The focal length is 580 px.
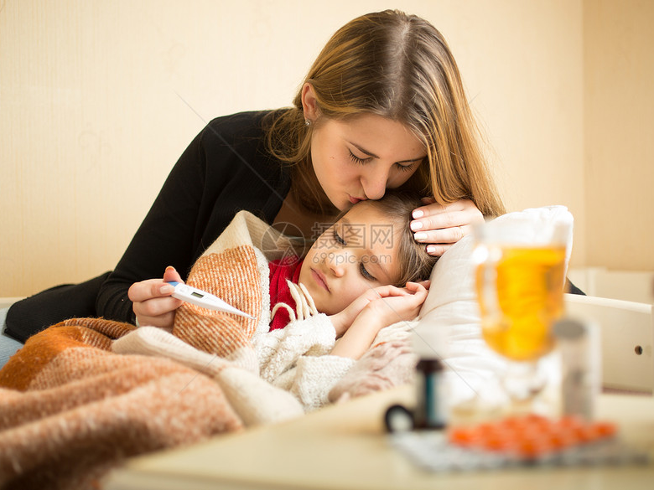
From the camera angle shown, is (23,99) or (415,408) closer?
(415,408)

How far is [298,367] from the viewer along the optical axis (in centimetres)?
80

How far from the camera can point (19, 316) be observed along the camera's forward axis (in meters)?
1.19

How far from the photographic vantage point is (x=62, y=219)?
1610 millimetres

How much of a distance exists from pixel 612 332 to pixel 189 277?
0.72m

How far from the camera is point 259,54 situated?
6.02 ft

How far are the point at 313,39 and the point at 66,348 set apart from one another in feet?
4.84

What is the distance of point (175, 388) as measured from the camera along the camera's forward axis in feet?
1.63

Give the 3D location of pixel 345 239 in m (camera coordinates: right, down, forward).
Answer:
(0.04, -0.01, 1.13)

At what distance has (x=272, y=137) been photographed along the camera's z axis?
132cm

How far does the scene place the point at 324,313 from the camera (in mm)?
1076

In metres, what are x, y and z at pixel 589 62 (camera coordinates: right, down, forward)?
(1.12, -0.78, 2.47)

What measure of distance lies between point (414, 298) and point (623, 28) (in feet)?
6.24

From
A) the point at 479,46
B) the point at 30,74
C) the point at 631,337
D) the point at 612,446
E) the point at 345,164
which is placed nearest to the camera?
the point at 612,446

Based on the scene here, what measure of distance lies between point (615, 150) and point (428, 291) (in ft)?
5.59

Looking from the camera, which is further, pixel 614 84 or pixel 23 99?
pixel 614 84

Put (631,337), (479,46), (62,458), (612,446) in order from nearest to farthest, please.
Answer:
(612,446), (62,458), (631,337), (479,46)

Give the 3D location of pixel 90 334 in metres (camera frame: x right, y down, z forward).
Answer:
(-0.36, 0.14, 0.89)

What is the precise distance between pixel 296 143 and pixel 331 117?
7.7 inches

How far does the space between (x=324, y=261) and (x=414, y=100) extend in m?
0.34

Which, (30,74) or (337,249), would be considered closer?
(337,249)

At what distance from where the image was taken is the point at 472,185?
3.85 ft

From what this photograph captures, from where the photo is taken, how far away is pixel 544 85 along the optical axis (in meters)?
2.43
